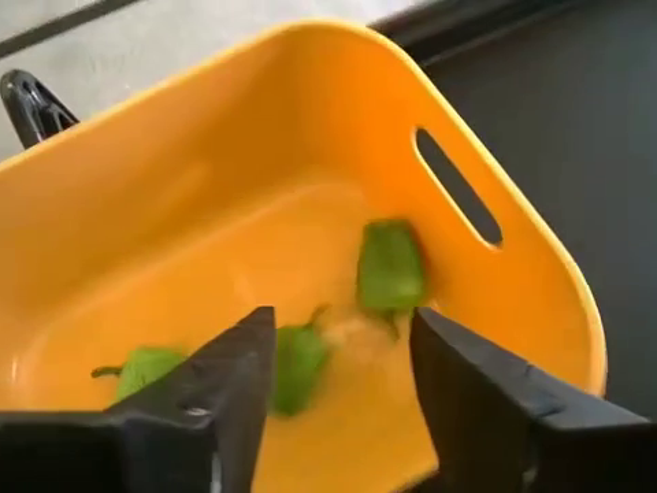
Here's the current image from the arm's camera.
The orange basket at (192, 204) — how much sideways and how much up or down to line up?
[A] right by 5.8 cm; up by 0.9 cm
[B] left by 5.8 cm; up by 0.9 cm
B
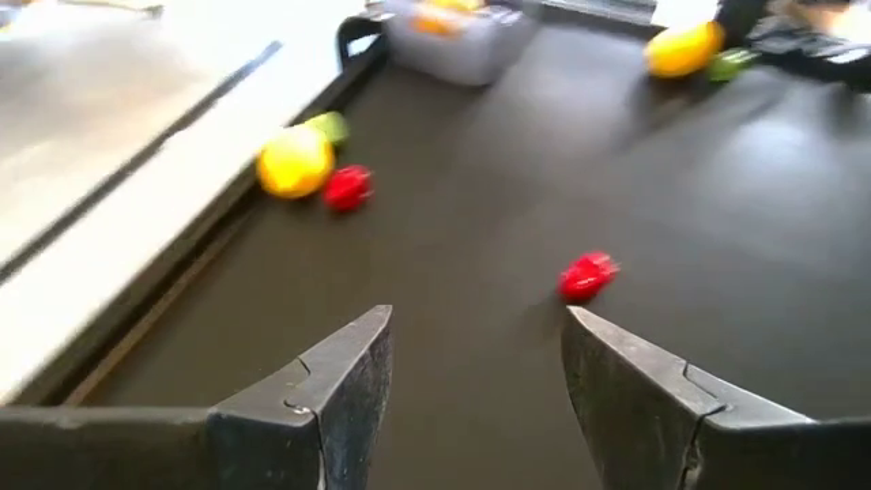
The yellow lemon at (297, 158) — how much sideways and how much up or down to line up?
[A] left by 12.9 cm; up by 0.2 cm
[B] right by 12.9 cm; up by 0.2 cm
A
